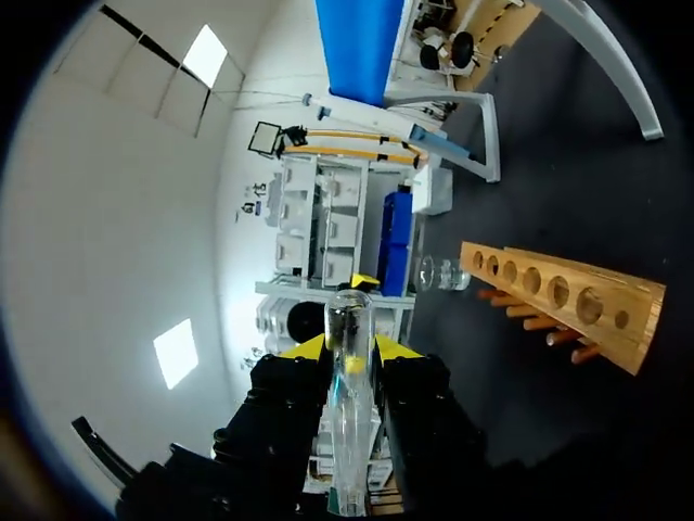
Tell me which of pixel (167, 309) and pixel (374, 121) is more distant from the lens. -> Pixel (167, 309).
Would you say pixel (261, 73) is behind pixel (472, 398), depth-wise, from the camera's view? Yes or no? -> Yes.
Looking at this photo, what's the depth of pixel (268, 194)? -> 2.33 meters.
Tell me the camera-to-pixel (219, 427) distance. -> 2.22 meters.
